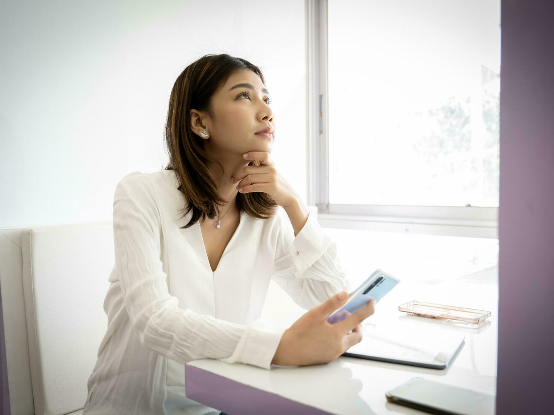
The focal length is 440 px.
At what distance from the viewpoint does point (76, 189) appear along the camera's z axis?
1.63 metres

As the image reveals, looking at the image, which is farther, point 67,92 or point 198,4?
point 198,4

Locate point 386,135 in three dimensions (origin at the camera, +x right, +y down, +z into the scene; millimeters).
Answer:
(612, -403, 2431)

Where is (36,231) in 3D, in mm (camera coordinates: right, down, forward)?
(-741, 73, 1369)

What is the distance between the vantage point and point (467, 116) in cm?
204

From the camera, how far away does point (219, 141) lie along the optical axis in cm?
124

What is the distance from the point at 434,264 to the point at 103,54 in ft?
5.77

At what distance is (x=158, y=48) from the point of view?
6.32 feet

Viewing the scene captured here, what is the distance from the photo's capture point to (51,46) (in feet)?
5.17

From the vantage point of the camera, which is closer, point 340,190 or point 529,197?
point 529,197

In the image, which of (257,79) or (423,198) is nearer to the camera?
(257,79)

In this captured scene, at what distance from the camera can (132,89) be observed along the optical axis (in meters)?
1.82

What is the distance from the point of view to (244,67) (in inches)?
49.8

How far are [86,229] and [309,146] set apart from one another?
1593 mm

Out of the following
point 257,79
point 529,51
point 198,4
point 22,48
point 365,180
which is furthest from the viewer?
point 365,180

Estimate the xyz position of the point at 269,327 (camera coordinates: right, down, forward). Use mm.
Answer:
(-15, 245, 898)

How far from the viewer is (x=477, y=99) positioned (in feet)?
6.57

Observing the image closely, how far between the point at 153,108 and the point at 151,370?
1.19 m

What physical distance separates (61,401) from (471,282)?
1.63m

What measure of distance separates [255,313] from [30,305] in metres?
0.72

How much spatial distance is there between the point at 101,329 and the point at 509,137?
146 cm

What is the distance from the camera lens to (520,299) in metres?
0.40

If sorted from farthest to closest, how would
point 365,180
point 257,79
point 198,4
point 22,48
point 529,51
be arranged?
point 365,180, point 198,4, point 22,48, point 257,79, point 529,51
